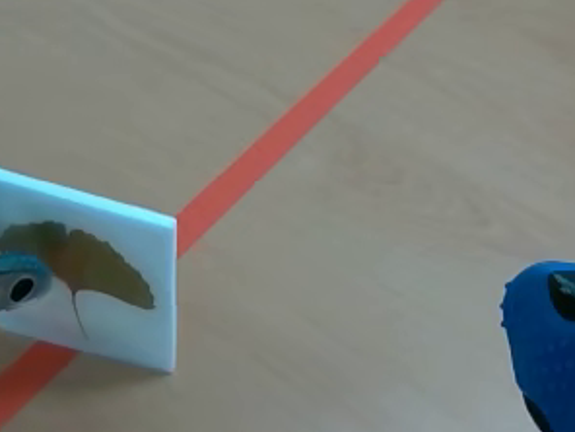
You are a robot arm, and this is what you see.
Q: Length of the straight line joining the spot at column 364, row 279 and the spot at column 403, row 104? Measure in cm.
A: Approximately 14.3 centimetres
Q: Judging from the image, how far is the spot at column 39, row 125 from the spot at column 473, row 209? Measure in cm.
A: Approximately 25.5 centimetres
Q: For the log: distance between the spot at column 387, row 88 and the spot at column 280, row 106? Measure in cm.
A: Approximately 7.2 centimetres
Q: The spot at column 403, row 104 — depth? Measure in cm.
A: Approximately 48.4 centimetres
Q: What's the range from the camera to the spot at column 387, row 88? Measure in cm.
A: Approximately 49.4 centimetres
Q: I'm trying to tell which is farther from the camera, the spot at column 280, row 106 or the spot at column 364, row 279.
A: The spot at column 280, row 106
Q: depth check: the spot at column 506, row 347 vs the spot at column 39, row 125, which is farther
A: The spot at column 39, row 125
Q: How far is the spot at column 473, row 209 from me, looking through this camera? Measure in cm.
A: Approximately 42.7 centimetres
